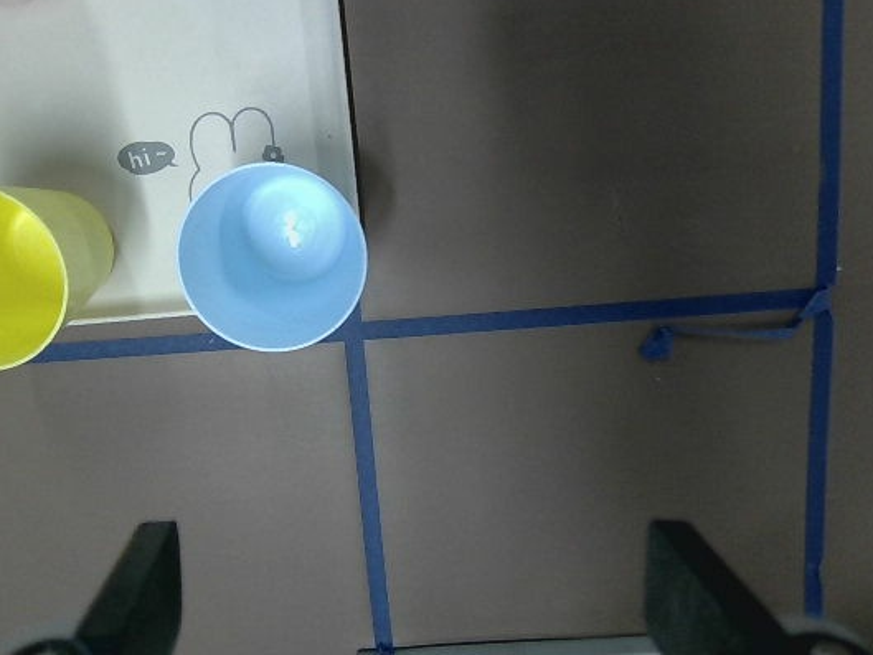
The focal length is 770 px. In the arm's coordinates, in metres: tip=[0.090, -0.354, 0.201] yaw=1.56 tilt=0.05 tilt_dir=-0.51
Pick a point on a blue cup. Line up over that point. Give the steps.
Blue cup: pixel (274, 249)
Where the gripper would land: (399, 300)
Error right in the image ≈ -0.062 m
Error up in the image ≈ 0.028 m
Image right, in the arm's axes = (cos(yaw), sin(yaw)) = (cos(1.56), sin(1.56)) = (0.011, 1.000)
Image up, in the arm's axes = (-sin(yaw), cos(yaw)) = (-1.000, 0.011)
Move = error right × image right + error up × image up = -0.062 × (0.011, 1.000) + 0.028 × (-1.000, 0.011) = (-0.029, -0.062) m
New position = tip + move = (0.090, -0.354) + (-0.029, -0.062) = (0.061, -0.416) m
Length of the move = √((-0.029)² + (-0.062)²) = 0.068 m
Lined up already (within 0.02 m)? 0.068 ≥ 0.02, so no
